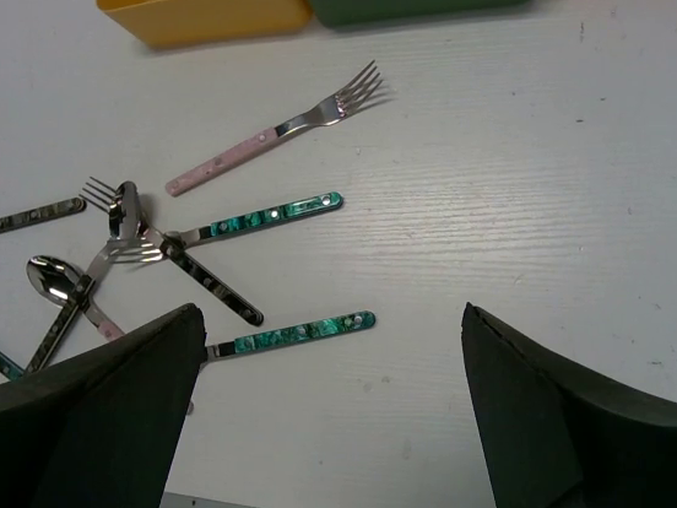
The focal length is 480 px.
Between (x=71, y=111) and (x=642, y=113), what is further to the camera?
(x=71, y=111)

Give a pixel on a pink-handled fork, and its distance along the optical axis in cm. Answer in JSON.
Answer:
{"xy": [267, 144], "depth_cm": 41.1}

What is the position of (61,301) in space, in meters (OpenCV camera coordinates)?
(-0.259, 0.045, 0.454)

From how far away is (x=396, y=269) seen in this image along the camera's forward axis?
366 mm

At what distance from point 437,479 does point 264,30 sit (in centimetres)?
39.4

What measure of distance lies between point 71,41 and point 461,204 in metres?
0.440

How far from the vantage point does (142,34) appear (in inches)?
17.75

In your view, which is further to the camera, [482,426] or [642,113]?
[642,113]

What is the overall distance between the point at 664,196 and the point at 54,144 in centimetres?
54.4

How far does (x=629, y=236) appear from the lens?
31.9 centimetres

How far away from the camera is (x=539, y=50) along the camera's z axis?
0.357 meters

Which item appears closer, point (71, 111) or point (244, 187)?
point (244, 187)

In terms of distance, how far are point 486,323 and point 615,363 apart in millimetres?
243

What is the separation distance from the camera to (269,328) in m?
0.392

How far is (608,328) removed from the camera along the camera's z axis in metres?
0.315

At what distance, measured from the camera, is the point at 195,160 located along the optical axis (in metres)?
0.438

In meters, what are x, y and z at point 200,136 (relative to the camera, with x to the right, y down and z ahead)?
(-0.125, -0.106, 0.440)

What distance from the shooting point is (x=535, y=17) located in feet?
1.185
